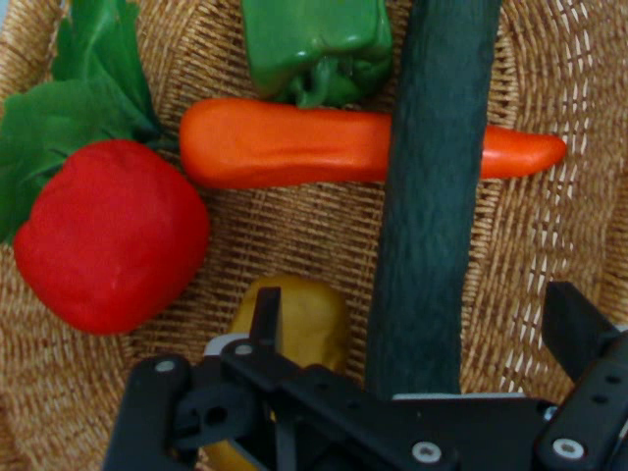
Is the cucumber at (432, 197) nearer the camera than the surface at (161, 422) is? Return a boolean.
false
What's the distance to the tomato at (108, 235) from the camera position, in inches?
The camera is 9.2 in from the tomato at (108, 235).
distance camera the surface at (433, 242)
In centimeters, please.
The camera is 22.1 cm from the surface at (433, 242).
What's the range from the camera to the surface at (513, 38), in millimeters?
298 mm, roughly.
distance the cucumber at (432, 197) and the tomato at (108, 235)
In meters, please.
Best guess: 0.127 m.
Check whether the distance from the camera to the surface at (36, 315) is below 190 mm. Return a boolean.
false
